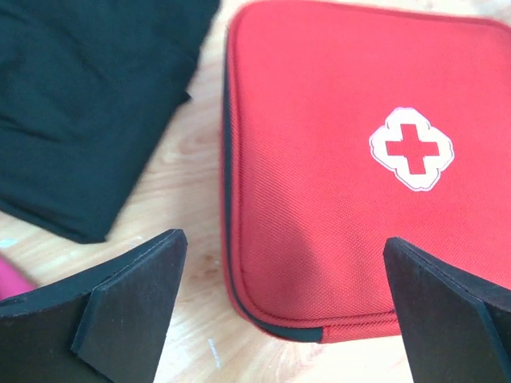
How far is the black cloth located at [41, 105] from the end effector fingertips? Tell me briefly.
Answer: I estimate 23.7 cm.
